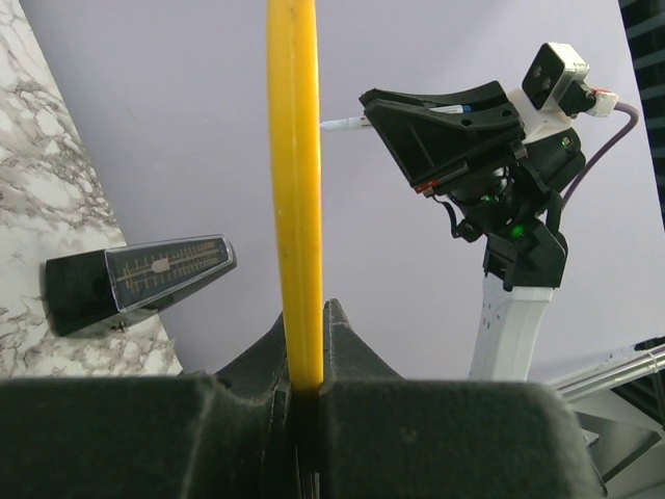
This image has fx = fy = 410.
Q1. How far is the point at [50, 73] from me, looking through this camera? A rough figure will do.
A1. 633 millimetres

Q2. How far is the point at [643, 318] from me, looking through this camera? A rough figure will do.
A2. 825 millimetres

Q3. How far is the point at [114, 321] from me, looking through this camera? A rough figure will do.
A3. 485 millimetres

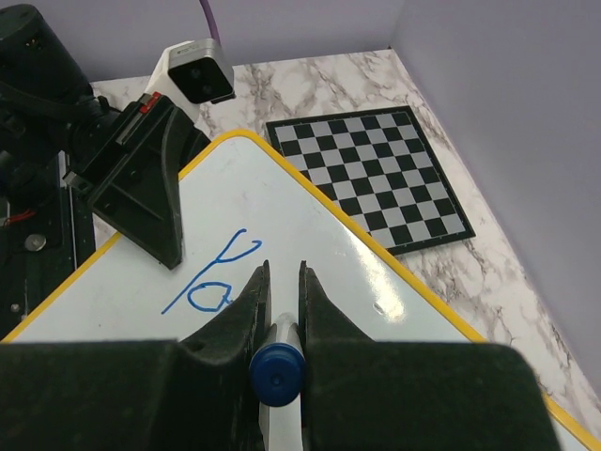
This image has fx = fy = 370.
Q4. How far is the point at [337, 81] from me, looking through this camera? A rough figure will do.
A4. 824 millimetres

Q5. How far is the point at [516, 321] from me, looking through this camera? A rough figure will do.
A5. 627 millimetres

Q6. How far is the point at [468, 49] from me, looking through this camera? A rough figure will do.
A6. 699 millimetres

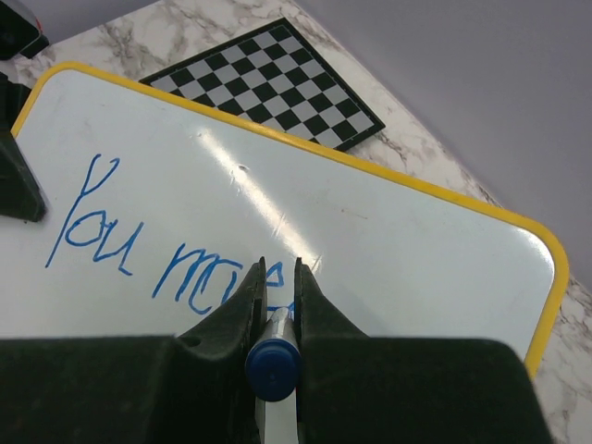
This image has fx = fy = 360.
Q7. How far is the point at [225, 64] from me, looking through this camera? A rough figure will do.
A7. 670 millimetres

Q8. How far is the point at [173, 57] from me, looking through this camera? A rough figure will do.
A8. 694 millimetres

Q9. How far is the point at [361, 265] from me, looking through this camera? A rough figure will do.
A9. 192 millimetres

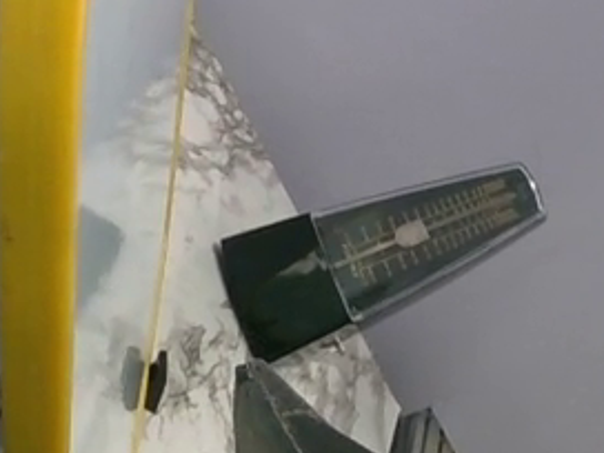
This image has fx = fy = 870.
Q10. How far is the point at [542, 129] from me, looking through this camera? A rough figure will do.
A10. 817 millimetres

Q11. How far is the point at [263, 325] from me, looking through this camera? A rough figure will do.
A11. 589 millimetres

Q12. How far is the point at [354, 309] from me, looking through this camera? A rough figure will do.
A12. 581 millimetres

